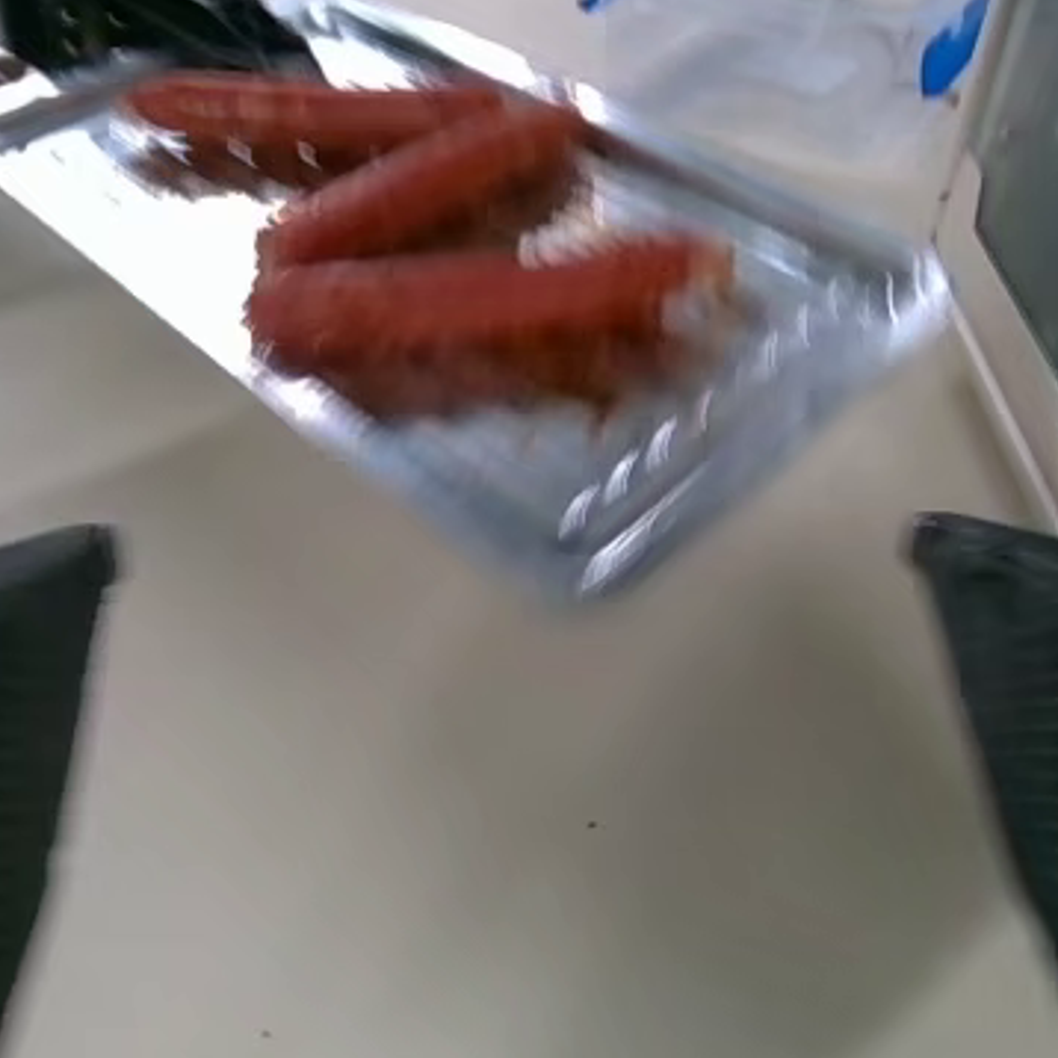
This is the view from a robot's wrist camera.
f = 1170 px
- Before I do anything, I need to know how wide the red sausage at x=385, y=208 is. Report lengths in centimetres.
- Maybe 2.3 cm.
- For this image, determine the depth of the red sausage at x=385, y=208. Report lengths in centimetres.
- Roughly 27.7 cm from the viewpoint.
